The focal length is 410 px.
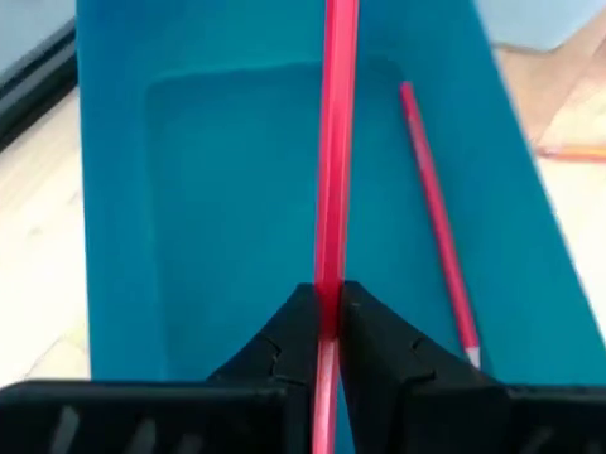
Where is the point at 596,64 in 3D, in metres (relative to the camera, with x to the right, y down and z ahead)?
(0.200, -0.110, 0.283)

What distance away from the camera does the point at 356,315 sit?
8.2cm

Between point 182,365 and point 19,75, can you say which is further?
point 19,75

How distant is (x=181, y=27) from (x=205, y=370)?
18.1 centimetres

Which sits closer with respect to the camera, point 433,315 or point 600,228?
point 433,315

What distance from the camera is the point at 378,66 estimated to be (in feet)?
0.857

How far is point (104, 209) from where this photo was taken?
0.514ft

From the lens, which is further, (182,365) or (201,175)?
(201,175)

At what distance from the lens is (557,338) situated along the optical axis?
172mm

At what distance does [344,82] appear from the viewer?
9.1cm

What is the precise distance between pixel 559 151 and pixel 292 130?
0.167 metres

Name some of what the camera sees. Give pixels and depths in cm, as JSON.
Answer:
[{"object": "red pencil", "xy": [333, 150], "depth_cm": 9.3}]

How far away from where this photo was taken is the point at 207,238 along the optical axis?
0.690 ft

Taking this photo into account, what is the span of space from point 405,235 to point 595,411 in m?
0.196

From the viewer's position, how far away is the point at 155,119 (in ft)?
0.746

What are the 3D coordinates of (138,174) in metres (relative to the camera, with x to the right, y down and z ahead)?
(-0.086, -0.027, 0.210)

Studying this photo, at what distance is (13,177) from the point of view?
8.40 inches

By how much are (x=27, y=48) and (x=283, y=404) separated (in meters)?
0.279
